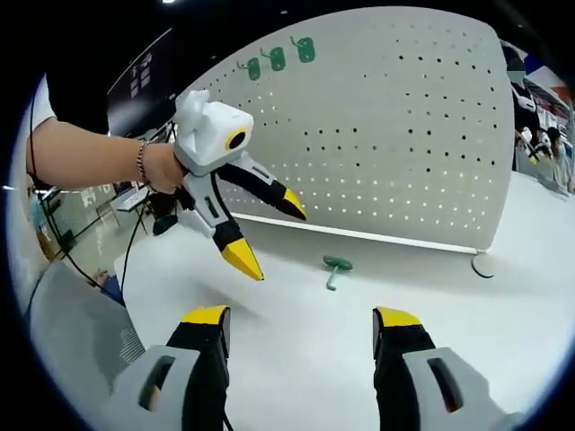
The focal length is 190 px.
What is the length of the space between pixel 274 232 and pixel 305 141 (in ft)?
0.62

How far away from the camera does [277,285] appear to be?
25.7cm

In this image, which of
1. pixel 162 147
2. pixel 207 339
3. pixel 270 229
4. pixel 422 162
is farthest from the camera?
pixel 270 229

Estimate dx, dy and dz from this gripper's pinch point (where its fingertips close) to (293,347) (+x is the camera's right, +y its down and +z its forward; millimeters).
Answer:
(-16, 80, 42)

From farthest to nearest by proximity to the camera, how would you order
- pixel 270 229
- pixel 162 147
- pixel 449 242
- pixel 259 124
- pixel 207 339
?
pixel 270 229, pixel 259 124, pixel 449 242, pixel 162 147, pixel 207 339

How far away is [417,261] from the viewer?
0.24 m

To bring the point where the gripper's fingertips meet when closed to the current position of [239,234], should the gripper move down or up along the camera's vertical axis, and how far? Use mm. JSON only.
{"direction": "up", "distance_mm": 41}

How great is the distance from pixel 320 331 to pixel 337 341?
2.3cm

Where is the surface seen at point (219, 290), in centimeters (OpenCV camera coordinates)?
(-12.0, 10.7, 25.8)

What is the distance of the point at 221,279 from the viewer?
280mm

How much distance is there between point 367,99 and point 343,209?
0.18 meters

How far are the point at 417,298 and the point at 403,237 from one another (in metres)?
0.12

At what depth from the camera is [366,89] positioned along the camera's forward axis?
195mm

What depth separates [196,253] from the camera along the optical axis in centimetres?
35.6

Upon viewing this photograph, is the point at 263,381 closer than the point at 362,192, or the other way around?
the point at 263,381

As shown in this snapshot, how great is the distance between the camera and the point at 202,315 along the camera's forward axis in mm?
83

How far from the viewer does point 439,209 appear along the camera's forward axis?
8.76 inches

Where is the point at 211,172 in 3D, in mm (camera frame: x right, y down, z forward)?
(-95, -52, 189)

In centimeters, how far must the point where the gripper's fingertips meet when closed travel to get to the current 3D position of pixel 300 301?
10.9

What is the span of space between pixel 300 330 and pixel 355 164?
233 millimetres

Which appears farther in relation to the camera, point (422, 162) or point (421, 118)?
point (422, 162)

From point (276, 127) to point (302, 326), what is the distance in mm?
298

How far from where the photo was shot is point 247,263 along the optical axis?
17.7 centimetres

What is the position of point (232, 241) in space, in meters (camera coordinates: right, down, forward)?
(-0.063, 0.020, 0.174)

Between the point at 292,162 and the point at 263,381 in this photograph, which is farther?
the point at 292,162

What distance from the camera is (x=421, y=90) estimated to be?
157 millimetres

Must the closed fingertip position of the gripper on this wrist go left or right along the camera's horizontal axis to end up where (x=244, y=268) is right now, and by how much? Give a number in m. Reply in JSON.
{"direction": "left", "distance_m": 0.064}
